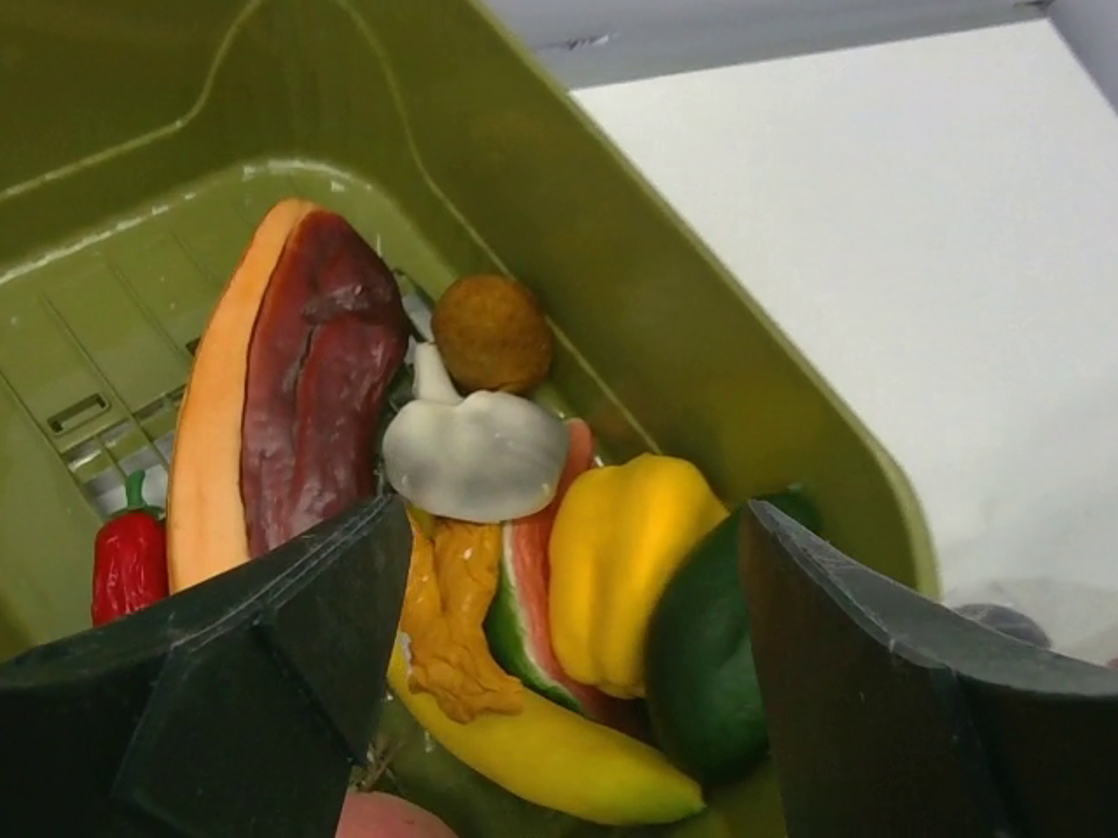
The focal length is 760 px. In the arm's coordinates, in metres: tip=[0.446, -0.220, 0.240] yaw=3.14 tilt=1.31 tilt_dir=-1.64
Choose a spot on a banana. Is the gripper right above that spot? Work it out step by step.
Banana: pixel (554, 758)
Where the gripper would land: (487, 633)
Offset right in the image: about 0.024 m
Offset up in the image: about -0.044 m
Image right, in the arm's axes = (cos(yaw), sin(yaw)) = (cos(3.14), sin(3.14)) = (-1.000, 0.002)
Image up, in the arm's axes = (-sin(yaw), cos(yaw)) = (-0.002, -1.000)
Move = offset right * image right + offset up * image up = 0.024 * (-1.000, 0.002) + (-0.044) * (-0.002, -1.000) = (-0.024, 0.044) m
Target = tip + move = (0.446, -0.220) + (-0.024, 0.044) = (0.422, -0.176) m
Length of the move = sqrt((-0.024)^2 + 0.044^2) = 0.050 m
Lined up (within 0.02 m)? 0.050 >= 0.02, so no
